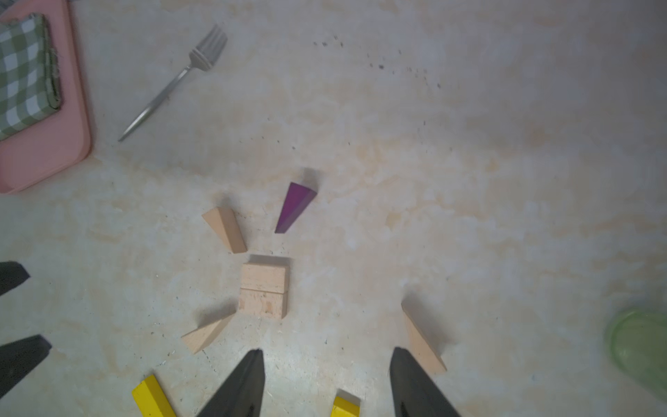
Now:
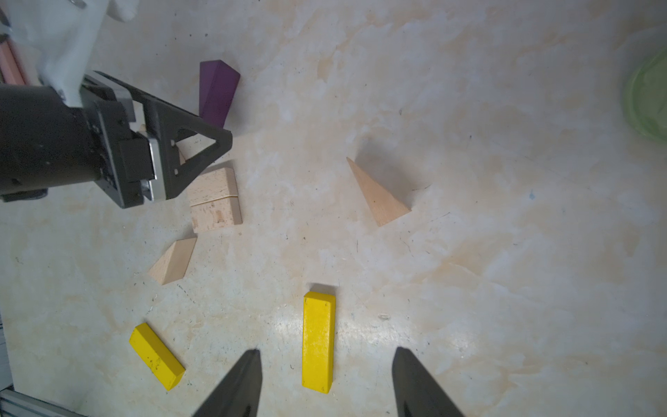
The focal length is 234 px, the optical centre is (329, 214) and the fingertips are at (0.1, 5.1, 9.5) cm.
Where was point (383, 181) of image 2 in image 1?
[422, 326]
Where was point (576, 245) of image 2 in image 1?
out of view
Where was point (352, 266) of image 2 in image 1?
[380, 386]
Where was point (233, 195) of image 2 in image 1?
[285, 291]
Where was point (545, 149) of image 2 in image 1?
[547, 346]
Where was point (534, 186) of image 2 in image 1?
[536, 372]
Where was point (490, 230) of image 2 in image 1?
[499, 393]
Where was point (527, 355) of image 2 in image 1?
out of view
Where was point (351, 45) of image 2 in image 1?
[418, 212]
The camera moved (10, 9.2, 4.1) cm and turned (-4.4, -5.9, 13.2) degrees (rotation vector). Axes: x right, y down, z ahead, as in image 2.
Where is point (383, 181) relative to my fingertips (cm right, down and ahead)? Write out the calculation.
In image 1: (422, 326)
Lens distortion: small, but non-square pixels can throw off triangulation
Depth by eye ≈ 20.7 cm
Right of the camera = (x - centre x) · depth / focal length = (383 - 329) · 20.7 / 234 = 4.8 cm
Down from the camera = (y - centre y) · depth / focal length = (181 - 214) · 20.7 / 234 = -2.9 cm
Offset = (right, down, depth) - fingertips = (4.8, -2.9, 20.7) - (0.1, 5.1, 9.5) = (4.7, -8.0, 11.2) cm
If I closed now, would that point be between the fingertips? no
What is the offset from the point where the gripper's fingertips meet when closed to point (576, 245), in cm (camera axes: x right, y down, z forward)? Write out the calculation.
In image 1: out of view, so can't triangulate
Depth by eye ≈ 16.6 cm
Right of the camera ≈ 17.6 cm
Down from the camera ≈ 2.0 cm
Offset = (right, down, depth) - fingertips = (17.6, 2.0, 16.6) - (0.1, 5.1, 9.5) = (17.5, -3.1, 7.1) cm
If I closed now, would that point be between the fingertips? no
